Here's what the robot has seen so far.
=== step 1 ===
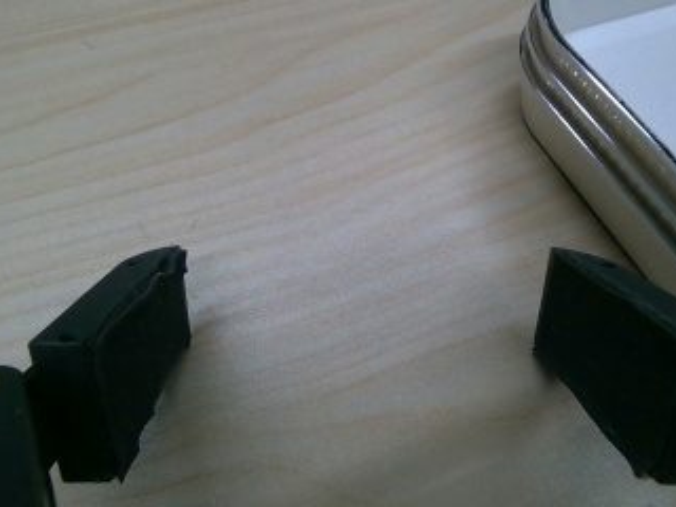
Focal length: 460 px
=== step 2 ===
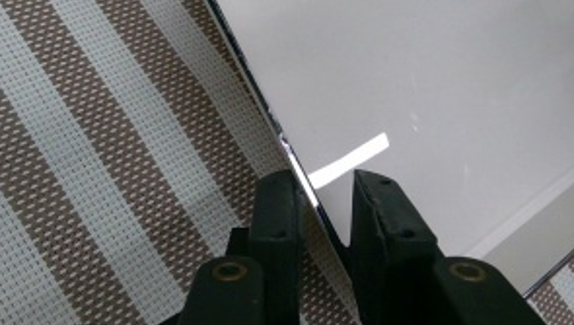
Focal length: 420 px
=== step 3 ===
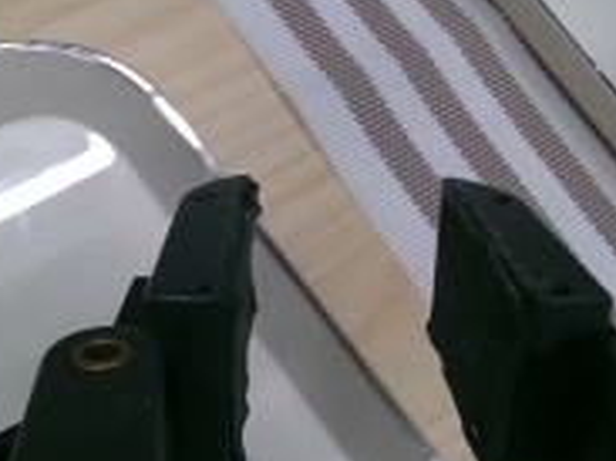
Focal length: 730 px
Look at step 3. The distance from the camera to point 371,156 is 197 millimeters.
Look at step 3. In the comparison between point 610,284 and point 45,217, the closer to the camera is point 45,217.
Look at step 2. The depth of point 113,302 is 100 millimeters.
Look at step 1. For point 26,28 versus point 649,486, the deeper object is point 26,28.
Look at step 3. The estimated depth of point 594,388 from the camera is 75 millimeters.
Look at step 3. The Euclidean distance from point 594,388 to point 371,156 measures 128 millimeters.
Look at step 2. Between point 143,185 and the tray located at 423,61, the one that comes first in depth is point 143,185.
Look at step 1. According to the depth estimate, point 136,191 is 121 millimeters from the camera.
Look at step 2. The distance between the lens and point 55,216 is 103 millimeters.
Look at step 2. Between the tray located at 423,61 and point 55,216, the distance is 113 millimeters.
